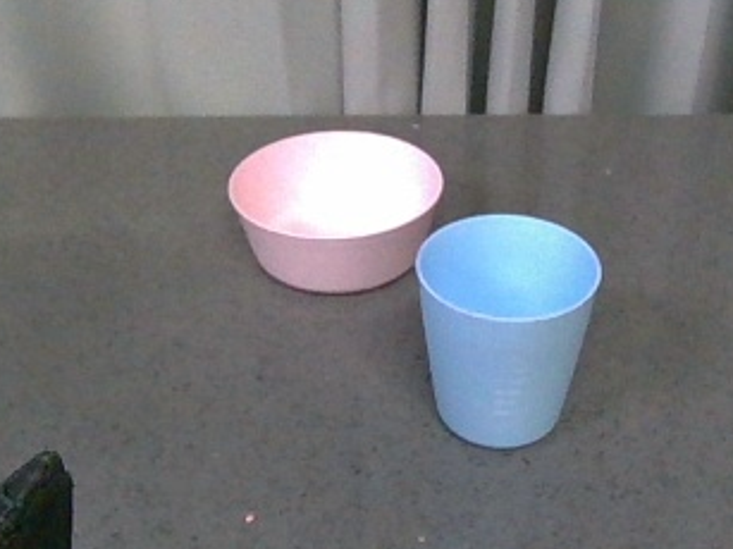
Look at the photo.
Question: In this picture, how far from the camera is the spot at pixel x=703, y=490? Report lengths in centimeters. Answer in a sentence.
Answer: Seen from the camera, the spot at pixel x=703, y=490 lies at a depth of 39.8 centimeters.

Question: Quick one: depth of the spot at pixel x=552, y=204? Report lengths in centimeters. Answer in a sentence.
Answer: The range from the camera to the spot at pixel x=552, y=204 is 60.4 centimeters.

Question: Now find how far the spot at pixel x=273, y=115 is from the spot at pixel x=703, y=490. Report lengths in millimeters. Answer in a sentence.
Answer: Between the spot at pixel x=703, y=490 and the spot at pixel x=273, y=115, the distance is 443 millimeters.

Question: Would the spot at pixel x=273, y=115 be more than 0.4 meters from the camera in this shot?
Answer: Yes

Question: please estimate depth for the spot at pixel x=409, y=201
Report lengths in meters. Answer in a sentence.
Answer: The camera sees the spot at pixel x=409, y=201 at a depth of 0.561 meters.

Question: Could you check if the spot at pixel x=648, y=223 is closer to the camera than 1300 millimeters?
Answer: Yes

